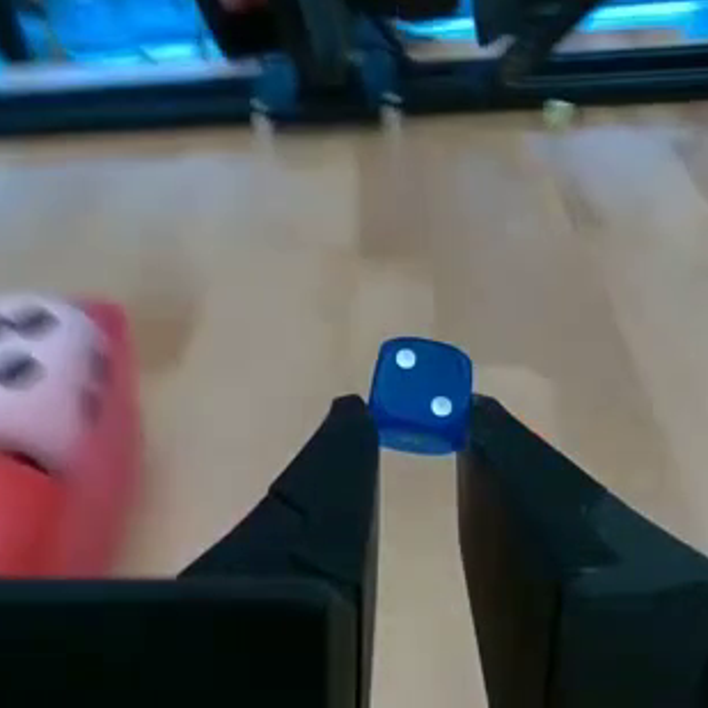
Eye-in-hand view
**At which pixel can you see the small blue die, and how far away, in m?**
(420, 392), 0.10 metres

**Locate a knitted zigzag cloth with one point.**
Not in view.

